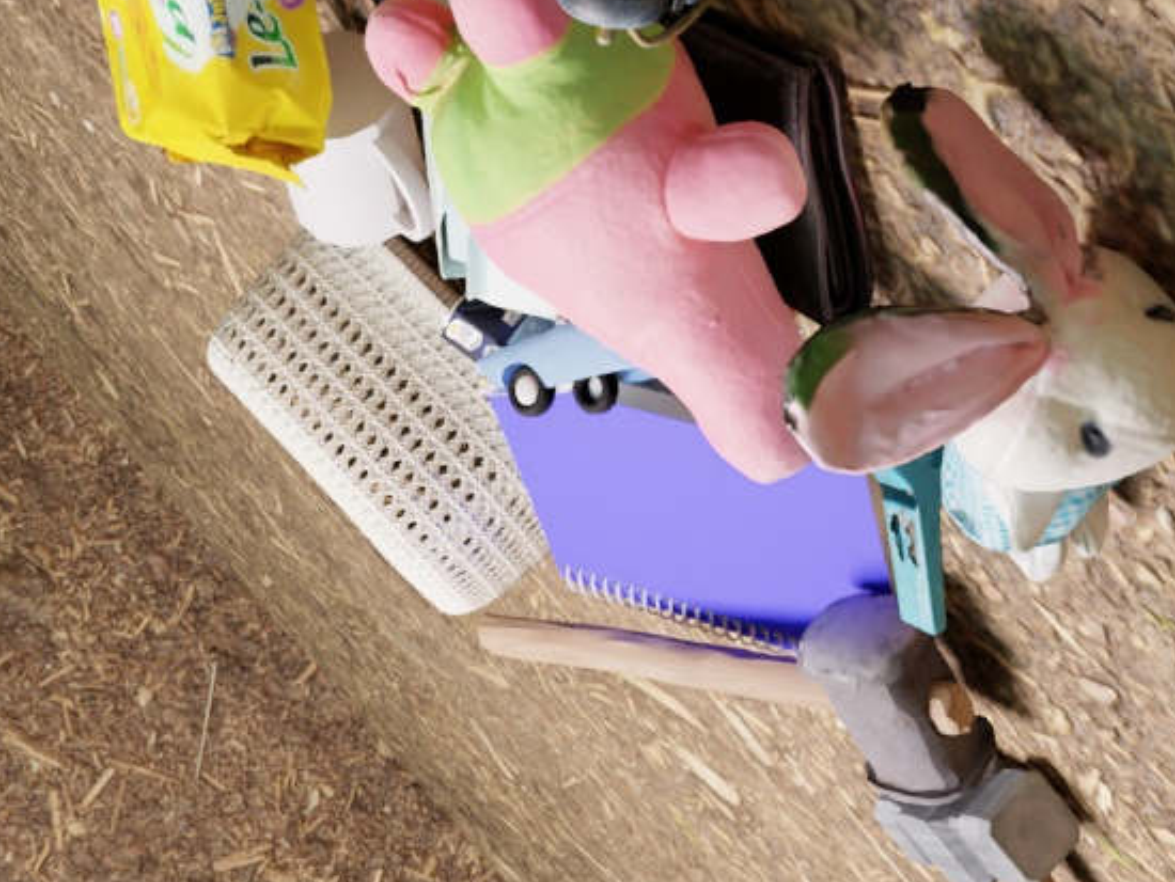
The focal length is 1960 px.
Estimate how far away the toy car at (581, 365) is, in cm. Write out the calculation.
Opposite edges: (447, 340), (680, 398)
Actual size ~ 10.4 cm
Size in the image = sqrt((680 - 447)**2 + (398 - 340)**2) = 240 px
Depth = focal length * actual size / size in the image = 1960 * 10.4 / 240 = 84.9 cm
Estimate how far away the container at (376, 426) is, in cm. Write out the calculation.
Opposite edges: (265, 270), (539, 565)
Actual size ~ 23.0 cm
Size in the image = sqrt((539 - 265)**2 + (565 - 270)**2) = 403 px
Depth = focal length * actual size / size in the image = 1960 * 23.0 / 403 = 111.9 cm
